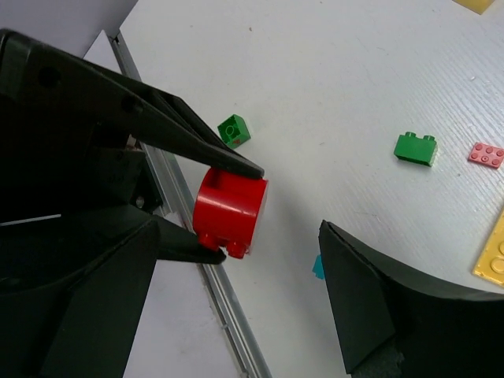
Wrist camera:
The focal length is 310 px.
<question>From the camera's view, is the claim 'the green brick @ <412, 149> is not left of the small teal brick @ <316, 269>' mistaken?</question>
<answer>No.</answer>
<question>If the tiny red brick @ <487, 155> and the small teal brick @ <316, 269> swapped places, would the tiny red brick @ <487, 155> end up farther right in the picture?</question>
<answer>No.</answer>
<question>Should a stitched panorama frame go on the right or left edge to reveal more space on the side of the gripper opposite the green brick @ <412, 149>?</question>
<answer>Left.</answer>
